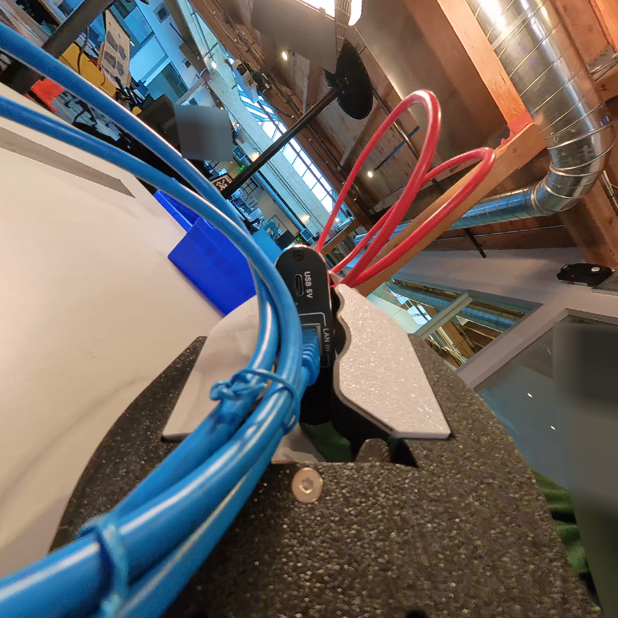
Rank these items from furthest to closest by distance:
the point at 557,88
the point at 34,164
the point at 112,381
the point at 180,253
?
the point at 557,88 > the point at 180,253 > the point at 34,164 > the point at 112,381

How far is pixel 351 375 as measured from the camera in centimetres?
7.8

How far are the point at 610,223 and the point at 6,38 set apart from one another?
2992mm

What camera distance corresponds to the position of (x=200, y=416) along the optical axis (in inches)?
2.59

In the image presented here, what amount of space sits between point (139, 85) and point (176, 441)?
6776 mm

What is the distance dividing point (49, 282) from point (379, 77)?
13.752ft

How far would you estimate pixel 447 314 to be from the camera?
3.17 meters

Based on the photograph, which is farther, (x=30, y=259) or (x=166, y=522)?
(x=30, y=259)

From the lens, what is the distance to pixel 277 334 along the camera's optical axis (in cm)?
7.5

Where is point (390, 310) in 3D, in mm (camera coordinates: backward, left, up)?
(-4349, -1374, -24)

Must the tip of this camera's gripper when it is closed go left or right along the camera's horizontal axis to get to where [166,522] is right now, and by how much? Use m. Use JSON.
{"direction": "left", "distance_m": 0.021}

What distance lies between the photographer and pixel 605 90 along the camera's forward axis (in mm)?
1528

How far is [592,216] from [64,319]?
2.90 m

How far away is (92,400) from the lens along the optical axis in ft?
0.57

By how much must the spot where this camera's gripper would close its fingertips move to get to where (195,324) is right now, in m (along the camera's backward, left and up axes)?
(-0.216, 0.157, -0.032)

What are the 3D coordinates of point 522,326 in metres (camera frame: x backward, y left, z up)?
(-2.195, -1.806, -0.151)

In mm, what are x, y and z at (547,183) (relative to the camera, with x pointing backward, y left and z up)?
(-1730, -1588, 836)

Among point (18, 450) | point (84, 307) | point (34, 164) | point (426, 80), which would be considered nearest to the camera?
point (18, 450)

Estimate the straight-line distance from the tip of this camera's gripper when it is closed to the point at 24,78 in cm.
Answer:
72.4

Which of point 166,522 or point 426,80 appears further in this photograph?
point 426,80

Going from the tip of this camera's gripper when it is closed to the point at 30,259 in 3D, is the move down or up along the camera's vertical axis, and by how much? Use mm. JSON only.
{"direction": "up", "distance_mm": 30}

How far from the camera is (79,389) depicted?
6.72 inches

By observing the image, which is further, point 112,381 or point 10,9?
point 10,9

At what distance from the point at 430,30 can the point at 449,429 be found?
279.7cm

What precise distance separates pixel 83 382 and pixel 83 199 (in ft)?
1.00

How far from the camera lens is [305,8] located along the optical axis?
0.50 meters

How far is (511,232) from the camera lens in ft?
11.08
